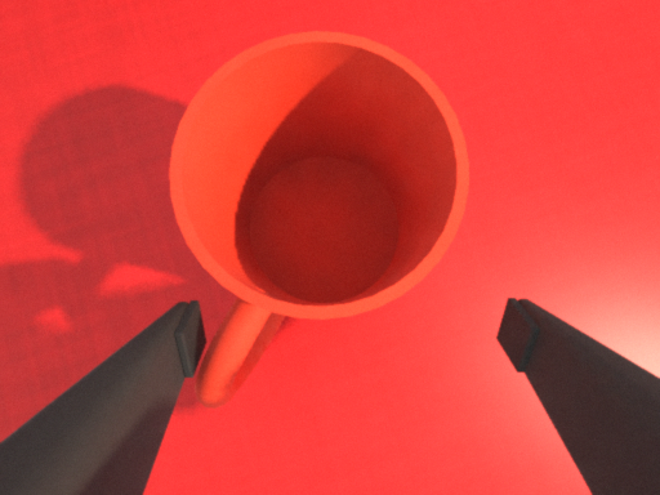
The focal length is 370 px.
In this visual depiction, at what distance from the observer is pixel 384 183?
167 mm

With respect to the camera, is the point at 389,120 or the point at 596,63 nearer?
the point at 389,120

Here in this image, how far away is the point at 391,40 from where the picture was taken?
0.608 feet

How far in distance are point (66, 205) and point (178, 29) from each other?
0.103 metres

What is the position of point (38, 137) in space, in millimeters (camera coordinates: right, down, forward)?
(-141, -53, 178)

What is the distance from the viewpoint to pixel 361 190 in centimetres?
17.0

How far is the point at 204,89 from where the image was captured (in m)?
0.094

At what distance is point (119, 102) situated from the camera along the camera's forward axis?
0.181 metres

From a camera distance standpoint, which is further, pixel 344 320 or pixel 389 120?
pixel 344 320

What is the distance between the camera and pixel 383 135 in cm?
13.2

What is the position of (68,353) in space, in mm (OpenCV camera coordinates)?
(-116, 47, 164)

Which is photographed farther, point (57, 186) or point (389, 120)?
point (57, 186)

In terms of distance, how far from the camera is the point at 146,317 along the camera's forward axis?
0.545 ft

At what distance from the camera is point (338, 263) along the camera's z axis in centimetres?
16.5

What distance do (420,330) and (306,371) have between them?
0.178ft

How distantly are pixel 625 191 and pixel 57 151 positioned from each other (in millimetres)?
272

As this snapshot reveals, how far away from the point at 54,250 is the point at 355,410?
15.5cm
